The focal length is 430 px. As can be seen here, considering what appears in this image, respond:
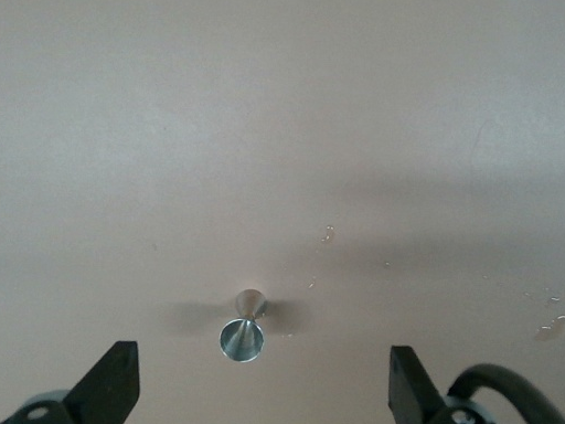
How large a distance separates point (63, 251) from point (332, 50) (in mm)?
434

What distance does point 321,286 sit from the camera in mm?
569

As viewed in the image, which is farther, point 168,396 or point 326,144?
point 168,396

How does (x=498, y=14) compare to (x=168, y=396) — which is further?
(x=168, y=396)

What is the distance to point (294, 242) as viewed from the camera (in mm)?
562

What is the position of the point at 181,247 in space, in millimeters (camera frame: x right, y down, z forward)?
(-132, 47, 563)

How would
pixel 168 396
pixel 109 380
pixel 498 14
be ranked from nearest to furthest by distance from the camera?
pixel 109 380, pixel 498 14, pixel 168 396

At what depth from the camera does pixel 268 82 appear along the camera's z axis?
537 mm

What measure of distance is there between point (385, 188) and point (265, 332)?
24.9 cm

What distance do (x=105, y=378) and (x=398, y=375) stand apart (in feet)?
0.305

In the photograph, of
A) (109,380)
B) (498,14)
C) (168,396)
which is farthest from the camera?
(168,396)

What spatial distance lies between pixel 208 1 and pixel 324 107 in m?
0.195

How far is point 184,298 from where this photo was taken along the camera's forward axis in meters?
0.571

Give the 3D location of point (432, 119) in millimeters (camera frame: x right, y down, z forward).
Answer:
(192, -118, 542)

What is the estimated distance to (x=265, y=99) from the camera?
21.24 inches

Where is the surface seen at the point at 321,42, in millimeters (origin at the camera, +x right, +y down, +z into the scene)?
(49, -213, 531)

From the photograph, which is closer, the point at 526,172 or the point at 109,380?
the point at 109,380

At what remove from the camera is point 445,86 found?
1.760 ft

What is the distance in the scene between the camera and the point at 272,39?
53.0cm

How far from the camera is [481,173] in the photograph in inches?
21.66

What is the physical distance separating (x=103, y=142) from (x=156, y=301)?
0.217 meters

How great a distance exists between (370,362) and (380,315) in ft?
0.223

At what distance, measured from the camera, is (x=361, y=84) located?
1.761 feet
